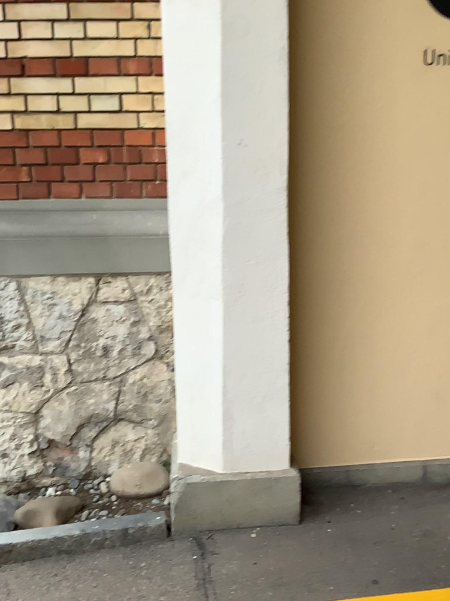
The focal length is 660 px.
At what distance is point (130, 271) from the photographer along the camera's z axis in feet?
9.21

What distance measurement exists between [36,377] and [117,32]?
1476 millimetres

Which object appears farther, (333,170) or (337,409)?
(337,409)

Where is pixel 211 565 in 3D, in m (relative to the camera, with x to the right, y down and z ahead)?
(-0.05, 0.93, 2.35)

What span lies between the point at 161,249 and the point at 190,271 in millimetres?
377

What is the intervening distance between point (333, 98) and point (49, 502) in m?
1.99

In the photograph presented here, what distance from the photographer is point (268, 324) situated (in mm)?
2454

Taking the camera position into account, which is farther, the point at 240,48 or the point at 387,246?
the point at 387,246

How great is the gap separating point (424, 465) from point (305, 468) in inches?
20.7

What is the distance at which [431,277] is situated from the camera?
2.72 meters

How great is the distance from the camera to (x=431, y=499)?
8.97 ft

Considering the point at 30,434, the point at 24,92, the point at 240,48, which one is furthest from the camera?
the point at 30,434

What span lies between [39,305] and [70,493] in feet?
2.63

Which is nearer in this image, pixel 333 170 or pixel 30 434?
pixel 333 170

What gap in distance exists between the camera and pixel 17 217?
2.78 meters

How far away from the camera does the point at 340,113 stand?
8.41ft

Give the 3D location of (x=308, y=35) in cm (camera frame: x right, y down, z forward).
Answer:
(32, -100, 249)

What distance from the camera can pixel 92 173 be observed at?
2.81 meters

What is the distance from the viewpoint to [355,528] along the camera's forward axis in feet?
8.38

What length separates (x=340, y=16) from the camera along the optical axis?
8.14 feet

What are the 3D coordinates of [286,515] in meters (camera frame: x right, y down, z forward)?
(0.24, 0.83, 2.60)

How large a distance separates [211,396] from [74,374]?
2.34ft

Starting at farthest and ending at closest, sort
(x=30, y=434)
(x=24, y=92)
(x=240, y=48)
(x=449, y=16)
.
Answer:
(x=30, y=434)
(x=24, y=92)
(x=449, y=16)
(x=240, y=48)
